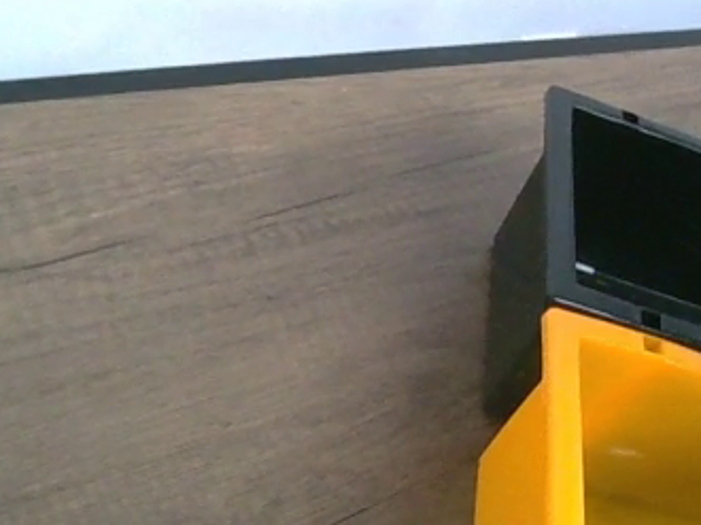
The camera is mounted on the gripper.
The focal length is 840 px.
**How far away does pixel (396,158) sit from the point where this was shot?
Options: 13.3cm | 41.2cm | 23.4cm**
41.2cm

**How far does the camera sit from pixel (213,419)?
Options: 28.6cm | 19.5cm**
28.6cm

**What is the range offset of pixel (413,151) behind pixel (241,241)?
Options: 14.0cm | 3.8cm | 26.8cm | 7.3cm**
7.3cm

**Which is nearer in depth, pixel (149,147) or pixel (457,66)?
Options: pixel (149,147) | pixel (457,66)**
pixel (149,147)

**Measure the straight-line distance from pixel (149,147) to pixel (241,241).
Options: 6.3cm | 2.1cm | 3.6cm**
6.3cm

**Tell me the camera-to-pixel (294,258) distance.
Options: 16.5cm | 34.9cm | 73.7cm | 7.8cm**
34.9cm

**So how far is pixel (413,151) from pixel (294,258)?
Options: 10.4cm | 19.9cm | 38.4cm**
10.4cm

